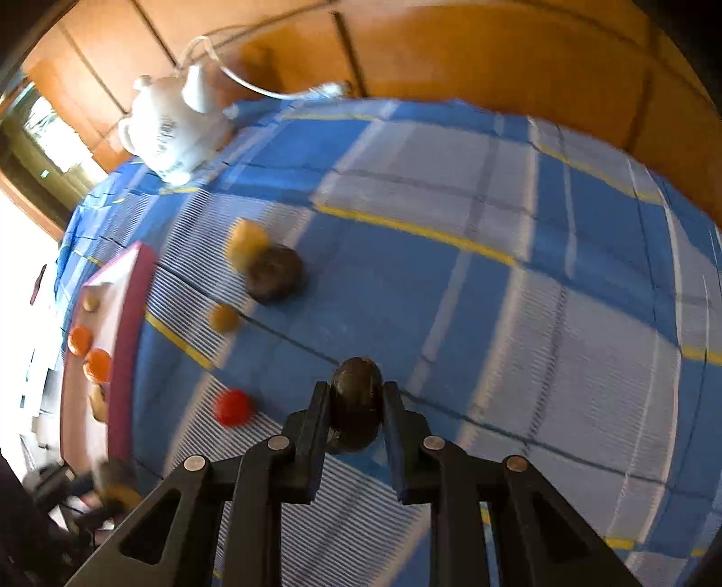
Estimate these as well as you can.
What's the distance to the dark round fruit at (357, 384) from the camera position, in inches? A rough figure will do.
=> Around 4 inches.
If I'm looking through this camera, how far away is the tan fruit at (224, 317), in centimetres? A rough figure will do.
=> Around 19 centimetres.
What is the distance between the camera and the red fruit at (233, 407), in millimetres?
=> Around 153 millimetres.
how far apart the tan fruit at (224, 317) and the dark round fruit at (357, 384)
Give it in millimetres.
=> Around 127 millimetres.
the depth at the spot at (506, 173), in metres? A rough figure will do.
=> Around 0.20 metres.
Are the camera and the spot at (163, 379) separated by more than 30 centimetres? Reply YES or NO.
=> NO.
